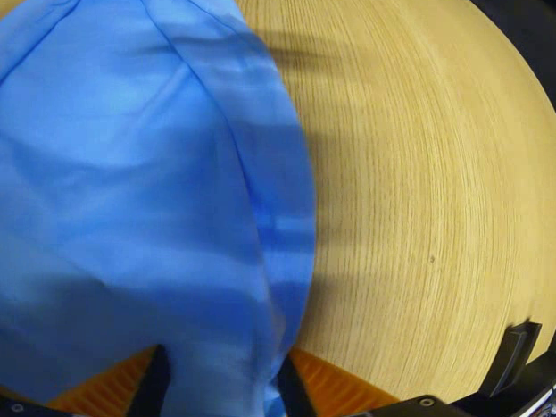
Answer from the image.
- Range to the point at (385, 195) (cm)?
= 14.6
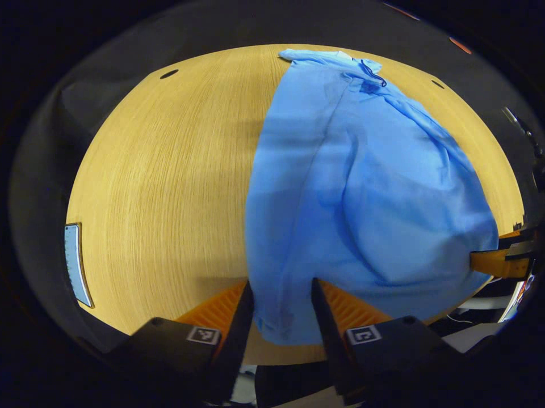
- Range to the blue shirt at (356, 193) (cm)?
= 15.2
